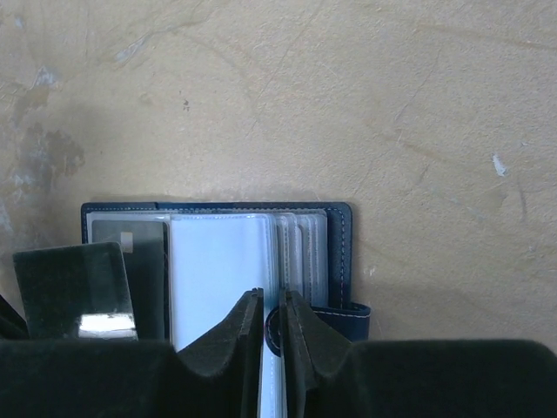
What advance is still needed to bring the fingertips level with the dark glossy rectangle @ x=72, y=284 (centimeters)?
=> 2.5
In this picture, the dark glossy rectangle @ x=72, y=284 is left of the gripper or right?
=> left
